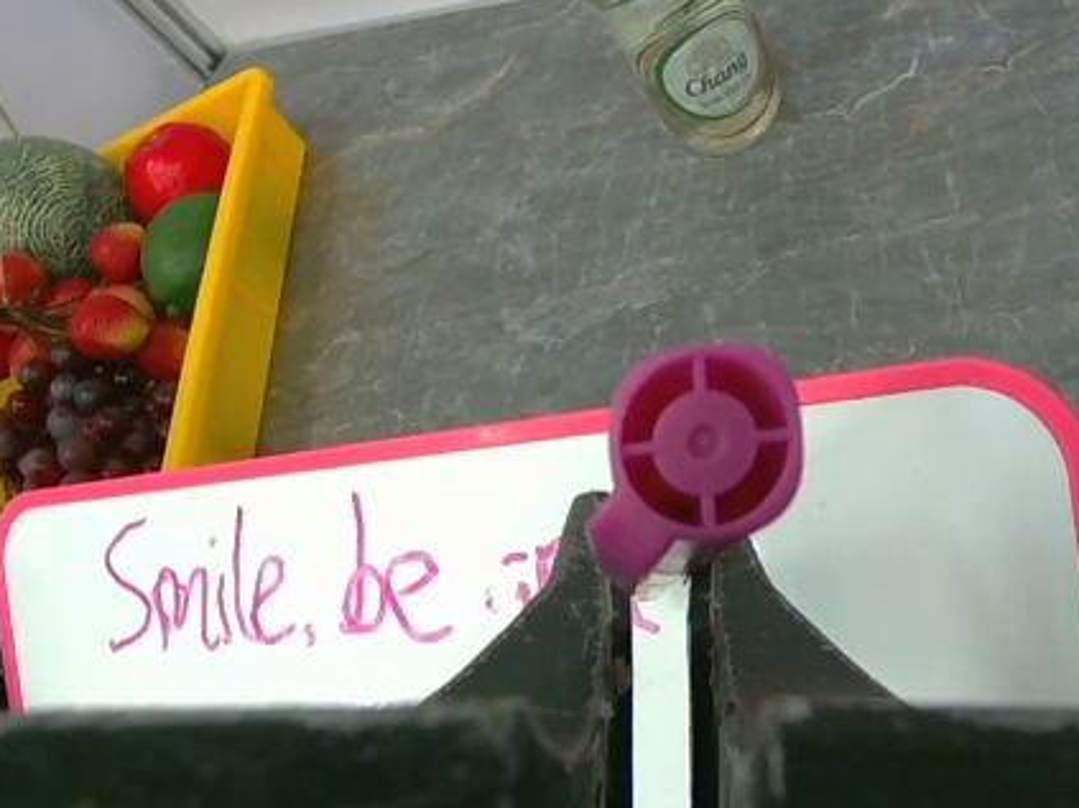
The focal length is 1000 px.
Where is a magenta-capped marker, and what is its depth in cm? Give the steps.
Location: (702, 414)
Edges: (616, 485), (797, 402)
Apparent size = sqrt((797 - 616)**2 + (485 - 402)**2) = 199 px
True size ~ 1.6 cm
Depth = focal length * true size / apparent size = 1000 * 1.6 / 199 = 8.0 cm
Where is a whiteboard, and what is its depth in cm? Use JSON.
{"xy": [340, 577], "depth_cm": 27.2}
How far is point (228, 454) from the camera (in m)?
0.531
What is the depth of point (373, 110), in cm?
69.6
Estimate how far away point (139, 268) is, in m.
0.615
